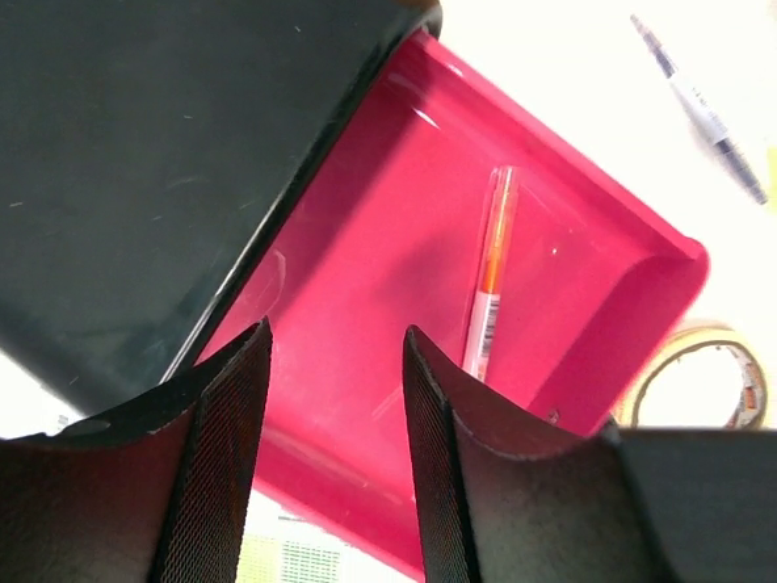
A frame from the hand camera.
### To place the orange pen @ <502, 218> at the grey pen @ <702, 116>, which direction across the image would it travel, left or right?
right

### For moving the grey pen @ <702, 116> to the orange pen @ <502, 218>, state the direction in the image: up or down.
down

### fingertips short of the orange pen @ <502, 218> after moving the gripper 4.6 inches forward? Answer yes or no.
no

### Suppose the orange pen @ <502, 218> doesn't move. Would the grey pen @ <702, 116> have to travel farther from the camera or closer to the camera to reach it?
closer

